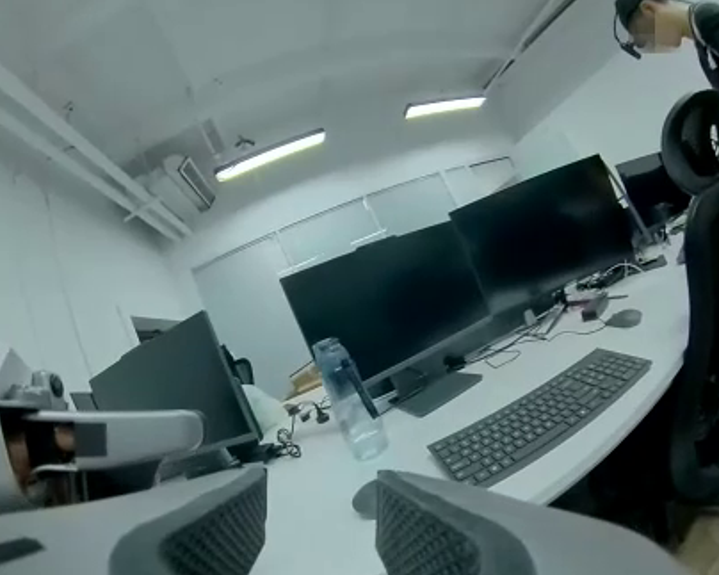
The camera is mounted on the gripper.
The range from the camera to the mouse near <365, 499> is 318 mm.
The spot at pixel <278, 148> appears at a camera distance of 2561 mm.
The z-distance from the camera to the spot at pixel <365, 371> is 622 mm.
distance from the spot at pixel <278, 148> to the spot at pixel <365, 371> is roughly 2642 mm
